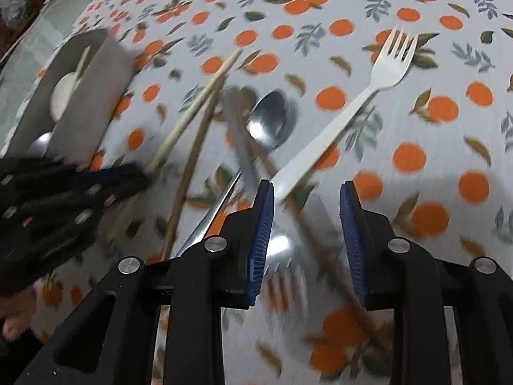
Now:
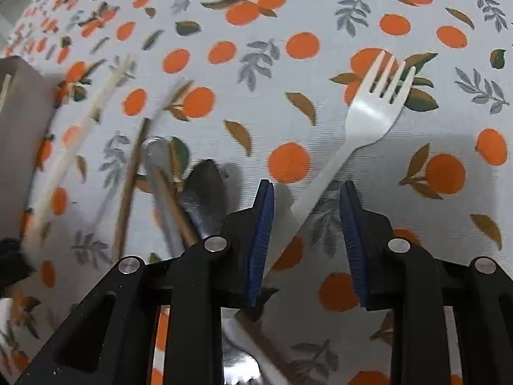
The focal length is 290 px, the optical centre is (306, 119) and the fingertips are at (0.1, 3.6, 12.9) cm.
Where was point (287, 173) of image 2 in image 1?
[329, 105]
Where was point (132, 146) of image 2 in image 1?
[209, 93]
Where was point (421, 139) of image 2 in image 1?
[425, 86]
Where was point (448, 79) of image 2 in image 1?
[446, 49]
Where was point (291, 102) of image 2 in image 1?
[334, 62]
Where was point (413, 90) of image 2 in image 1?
[420, 56]
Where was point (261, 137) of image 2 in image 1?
[311, 84]
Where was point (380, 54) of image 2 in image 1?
[394, 31]
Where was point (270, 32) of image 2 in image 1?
[318, 19]
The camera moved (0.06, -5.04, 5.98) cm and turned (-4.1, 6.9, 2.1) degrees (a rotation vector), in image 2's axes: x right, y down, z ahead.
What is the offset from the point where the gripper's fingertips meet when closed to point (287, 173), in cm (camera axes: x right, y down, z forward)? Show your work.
In image 1: (329, 105)
Lens distortion: small
Without the rotation = (329, 105) rotated by (4.1, -6.9, -2.1) degrees = (293, 84)
Parallax in y = 84 - 173 = -89 px
Pixels from centre = 84 - 119 = -35 px
Depth = (focal length * move down - pixels from centre * move ahead) / parallax = (290 * (-5.04) - (-35) * 5.98) / (-89) = (-1461.6 - (-209.3)) / (-89) = -1252.3 / (-89) = 14.1 cm
Right of the camera = (x - centre x) * depth / focal length = (287 - 306) * 14.1 / 290 = -0.9 cm
Down from the camera = (y - centre y) * depth / focal length = (173 - 119) * 14.1 / 290 = 2.6 cm
From the fingertips = (right, down, depth) - fingertips = (-0.9, 2.6, 14.1) - (0.1, 3.6, 12.9) = (-1.0, -1.0, 1.2) cm
Between the fingers? maybe
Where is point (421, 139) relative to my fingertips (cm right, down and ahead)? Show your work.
In image 1: (425, 86)
Lens distortion: small
Without the rotation = (425, 86) rotated by (4.1, -6.9, -2.1) degrees = (385, 63)
Parallax in y = 63 - 139 = -76 px
Pixels from centre = 63 - 119 = -56 px
Depth = (focal length * move down - pixels from centre * move ahead) / parallax = (290 * (-5.04) - (-56) * 5.98) / (-76) = (-1461.6 - (-334.88)) / (-76) = -1126.72 / (-76) = 14.8 cm
Right of the camera: about 6.2 cm
Down from the camera: about 1.1 cm
From the fingertips = (right, down, depth) - fingertips = (6.2, 1.1, 14.8) - (0.1, 3.6, 12.9) = (6.1, -2.5, 1.9) cm
Between the fingers? no
